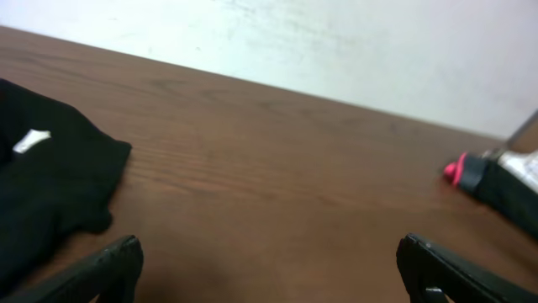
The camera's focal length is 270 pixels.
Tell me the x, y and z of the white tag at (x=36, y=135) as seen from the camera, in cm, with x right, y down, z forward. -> (-23.3, -1.6, 26.9)
